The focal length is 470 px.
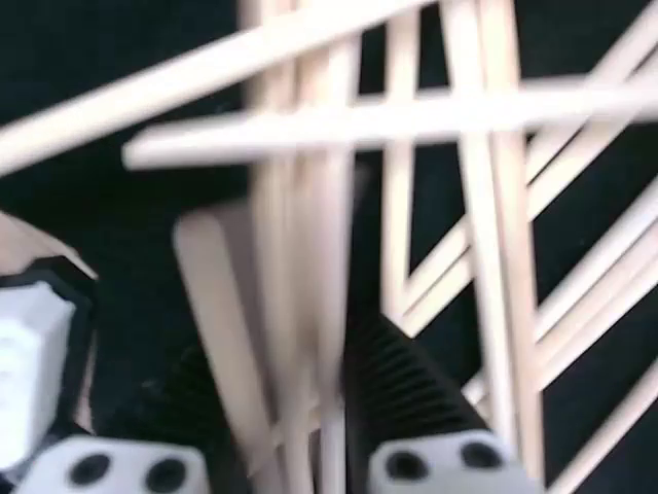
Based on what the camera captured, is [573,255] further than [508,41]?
Yes

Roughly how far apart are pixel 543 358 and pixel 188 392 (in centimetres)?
9.2

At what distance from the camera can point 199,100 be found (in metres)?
0.095

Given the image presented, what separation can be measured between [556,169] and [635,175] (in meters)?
0.017

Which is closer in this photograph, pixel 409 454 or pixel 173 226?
pixel 409 454

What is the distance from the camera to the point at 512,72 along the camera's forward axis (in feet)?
0.294

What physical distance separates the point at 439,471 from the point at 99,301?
3.73 inches

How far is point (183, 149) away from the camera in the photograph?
0.330 feet

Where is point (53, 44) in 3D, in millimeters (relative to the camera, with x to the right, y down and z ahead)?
(-52, -38, 91)

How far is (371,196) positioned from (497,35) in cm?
3.9

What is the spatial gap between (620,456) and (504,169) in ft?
0.357

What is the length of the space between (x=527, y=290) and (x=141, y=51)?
3.94 inches

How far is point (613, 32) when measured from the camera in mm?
85

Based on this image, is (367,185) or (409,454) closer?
(409,454)

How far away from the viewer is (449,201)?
0.104m

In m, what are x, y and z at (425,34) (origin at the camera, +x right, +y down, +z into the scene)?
(0.019, -0.038, 0.087)

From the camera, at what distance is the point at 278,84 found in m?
0.091

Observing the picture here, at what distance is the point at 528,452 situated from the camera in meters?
0.142

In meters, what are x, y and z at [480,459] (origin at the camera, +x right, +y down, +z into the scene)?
(0.026, 0.036, 0.078)

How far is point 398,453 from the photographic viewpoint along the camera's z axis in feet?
0.249

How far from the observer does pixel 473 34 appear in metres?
0.086
